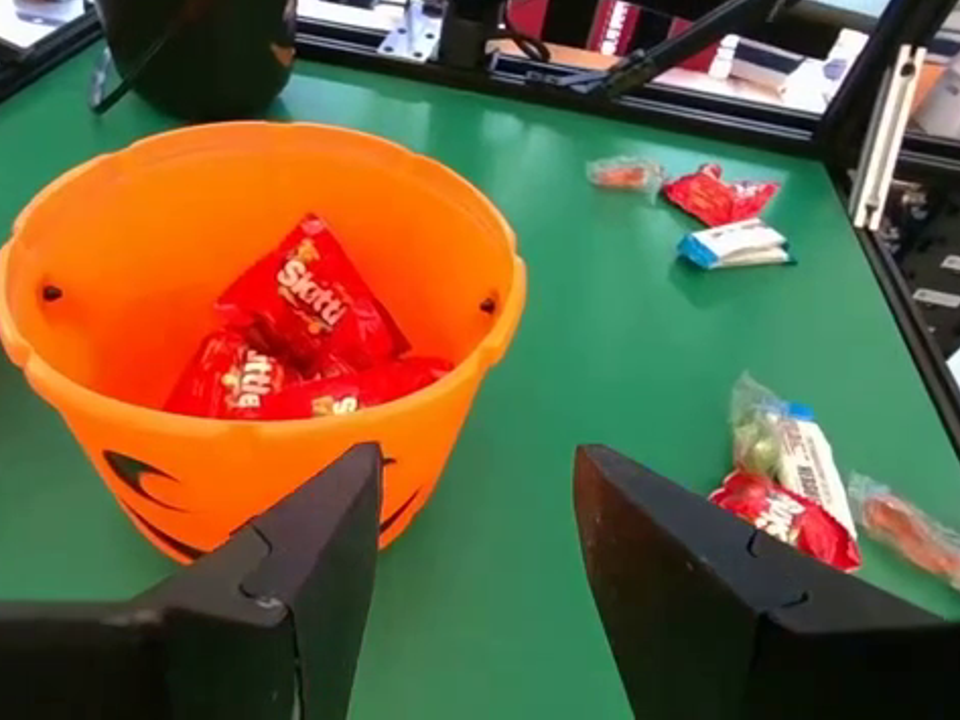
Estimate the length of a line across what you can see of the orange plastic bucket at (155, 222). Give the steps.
True size ~ 14.8 cm
Edge pixels: (11, 358), (519, 316)
Size in pixels = sqrt((519 - 11)**2 + (358 - 316)**2) = 510 px
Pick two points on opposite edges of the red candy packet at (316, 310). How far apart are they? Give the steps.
True size ~ 5.5 cm
Edge pixels: (269, 343), (362, 279)
Size in pixels = sqrt((362 - 269)**2 + (343 - 279)**2) = 113 px
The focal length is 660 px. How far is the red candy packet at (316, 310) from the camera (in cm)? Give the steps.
Distance from the camera = focal length * true size / size in pixels = 660 * 5.5 / 113 = 32.1 cm
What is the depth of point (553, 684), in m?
0.265
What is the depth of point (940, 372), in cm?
42.3
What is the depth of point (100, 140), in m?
0.518
